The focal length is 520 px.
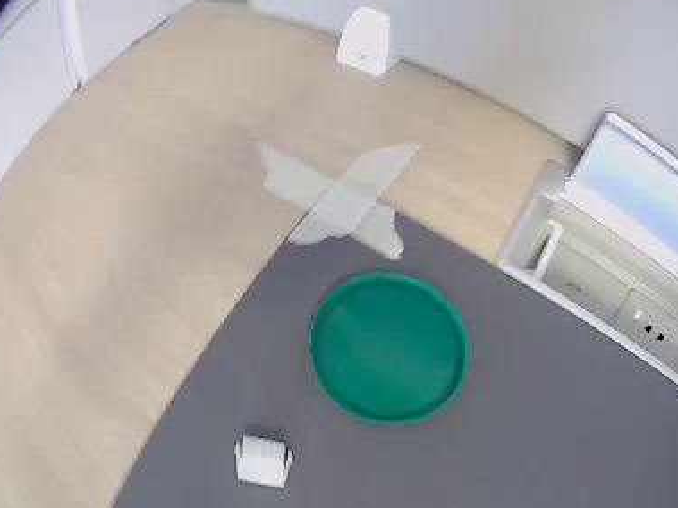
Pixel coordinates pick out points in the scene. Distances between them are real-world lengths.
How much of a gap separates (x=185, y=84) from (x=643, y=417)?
1.424ft

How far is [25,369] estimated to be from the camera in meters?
0.260

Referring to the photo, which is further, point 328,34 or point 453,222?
point 328,34

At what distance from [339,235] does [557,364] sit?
153mm

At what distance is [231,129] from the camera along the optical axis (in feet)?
1.169

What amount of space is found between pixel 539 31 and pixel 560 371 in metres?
0.224

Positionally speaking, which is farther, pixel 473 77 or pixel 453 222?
pixel 473 77

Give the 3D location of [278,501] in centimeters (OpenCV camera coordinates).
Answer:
(-3.6, 12.7, 23.5)

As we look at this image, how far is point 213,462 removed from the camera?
9.58 inches

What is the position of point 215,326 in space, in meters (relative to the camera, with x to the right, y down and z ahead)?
(-0.072, 0.040, 0.282)

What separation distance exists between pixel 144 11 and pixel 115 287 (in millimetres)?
316

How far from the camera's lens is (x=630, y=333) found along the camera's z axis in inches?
15.05

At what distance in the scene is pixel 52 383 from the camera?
0.845 ft

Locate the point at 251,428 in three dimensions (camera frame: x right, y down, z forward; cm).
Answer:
(-4.9, 9.1, 25.4)

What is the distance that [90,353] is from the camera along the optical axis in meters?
0.269

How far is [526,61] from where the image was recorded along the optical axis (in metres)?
0.309

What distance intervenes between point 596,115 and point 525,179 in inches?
3.01

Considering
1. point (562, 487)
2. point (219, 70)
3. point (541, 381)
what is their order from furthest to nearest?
1. point (219, 70)
2. point (541, 381)
3. point (562, 487)

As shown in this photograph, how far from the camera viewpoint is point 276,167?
0.338 meters

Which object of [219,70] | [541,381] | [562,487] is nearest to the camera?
[562,487]

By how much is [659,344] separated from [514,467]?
9.29 inches

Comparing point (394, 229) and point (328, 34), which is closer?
point (394, 229)

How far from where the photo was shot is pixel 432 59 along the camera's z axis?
1.186ft
